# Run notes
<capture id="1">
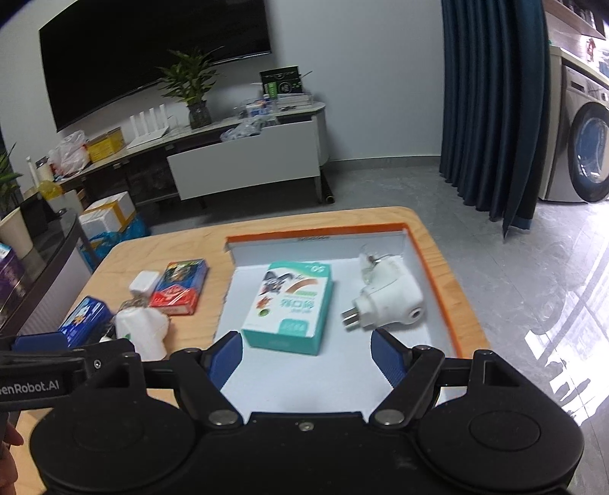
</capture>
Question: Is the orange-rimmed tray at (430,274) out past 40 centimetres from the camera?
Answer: no

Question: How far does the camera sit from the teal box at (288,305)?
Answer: In this image, the depth of the teal box at (288,305) is roughly 26.7 centimetres.

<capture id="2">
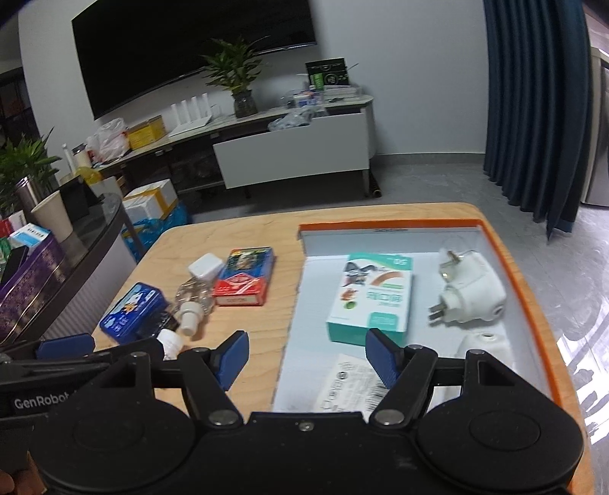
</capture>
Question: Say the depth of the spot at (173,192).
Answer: From the lens, the spot at (173,192) is about 121.6 centimetres away.

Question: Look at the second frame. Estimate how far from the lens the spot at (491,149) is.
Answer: The spot at (491,149) sits 117.0 centimetres from the camera.

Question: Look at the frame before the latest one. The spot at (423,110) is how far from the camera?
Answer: The z-distance from the camera to the spot at (423,110) is 131.4 centimetres.

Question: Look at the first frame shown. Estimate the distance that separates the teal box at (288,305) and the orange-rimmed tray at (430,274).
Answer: The real-world distance between the teal box at (288,305) and the orange-rimmed tray at (430,274) is approximately 14.2 centimetres.

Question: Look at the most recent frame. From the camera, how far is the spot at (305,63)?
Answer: The spot at (305,63) lies at roughly 115.2 centimetres from the camera.

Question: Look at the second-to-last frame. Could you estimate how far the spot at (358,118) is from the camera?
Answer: Measured from the camera, the spot at (358,118) is 137.8 centimetres away.

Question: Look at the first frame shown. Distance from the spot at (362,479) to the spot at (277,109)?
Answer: From the spot at (277,109) to the spot at (362,479) it is 128.4 centimetres.

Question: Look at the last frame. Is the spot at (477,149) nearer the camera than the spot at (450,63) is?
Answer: no

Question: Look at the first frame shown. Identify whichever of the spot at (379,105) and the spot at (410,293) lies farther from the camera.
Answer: Of the spot at (379,105) and the spot at (410,293), the more distant from the viewpoint is the spot at (379,105).

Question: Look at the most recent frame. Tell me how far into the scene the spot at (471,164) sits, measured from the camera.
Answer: From where the picture was taken, the spot at (471,164) is about 142.3 centimetres away.

